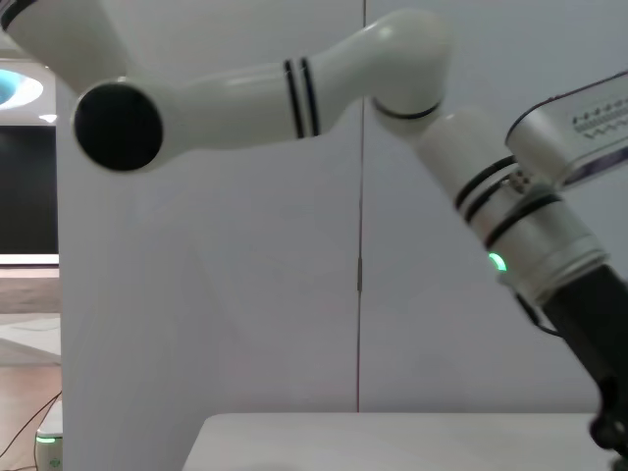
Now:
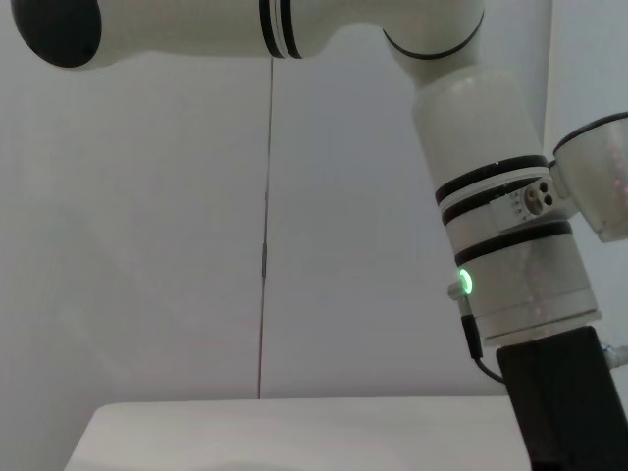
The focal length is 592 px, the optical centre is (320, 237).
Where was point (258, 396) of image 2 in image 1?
[356, 409]
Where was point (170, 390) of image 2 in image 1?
[271, 400]
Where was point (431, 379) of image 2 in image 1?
[535, 396]
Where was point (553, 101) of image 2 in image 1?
out of view
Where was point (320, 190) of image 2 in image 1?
[414, 204]
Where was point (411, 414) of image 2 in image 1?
[514, 433]
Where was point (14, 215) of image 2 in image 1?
[129, 236]
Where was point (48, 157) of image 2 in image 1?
[158, 182]
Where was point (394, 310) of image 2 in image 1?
[494, 325]
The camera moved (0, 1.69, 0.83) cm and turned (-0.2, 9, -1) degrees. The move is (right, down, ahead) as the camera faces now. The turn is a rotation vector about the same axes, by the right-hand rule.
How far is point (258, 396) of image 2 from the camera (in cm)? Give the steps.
In image 1: (356, 409)
Lens distortion: small
Without the rotation = (356, 409) rotated by (0.2, -9, 1) degrees = (260, 407)
Shift in y = 407 - 396 = 11 px
Pixels from centre = 407 - 237 = 170 px
Depth = (focal length × move down - pixels from centre × move ahead) / shift = (592 × 1.69 - 170 × 0.83) / 11 = (1000.48 - 141.1) / 11 = 859.38 / 11 = 78.1 cm
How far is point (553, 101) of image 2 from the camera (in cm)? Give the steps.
In image 1: out of view, so can't triangulate
Estimated depth ≈ 80.1 cm
